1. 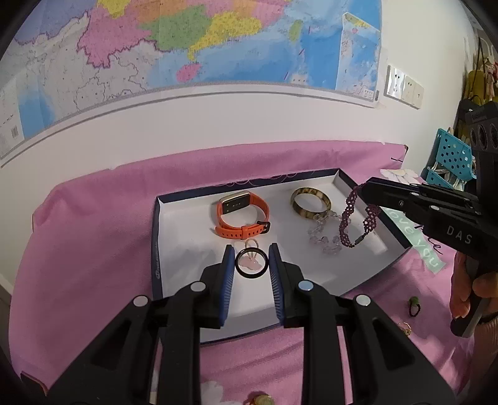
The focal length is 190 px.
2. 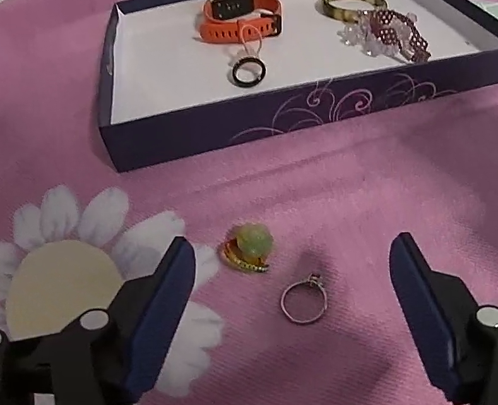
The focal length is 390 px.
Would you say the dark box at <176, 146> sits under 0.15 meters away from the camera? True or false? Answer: False
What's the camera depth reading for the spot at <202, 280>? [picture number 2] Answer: 0.161 meters
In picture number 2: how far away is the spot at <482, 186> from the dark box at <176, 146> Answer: 0.164 meters
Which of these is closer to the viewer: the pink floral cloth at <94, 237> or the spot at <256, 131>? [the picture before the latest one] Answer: The pink floral cloth at <94, 237>
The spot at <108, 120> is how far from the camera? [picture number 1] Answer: 0.223 meters
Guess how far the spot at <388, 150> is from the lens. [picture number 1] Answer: 0.443 meters
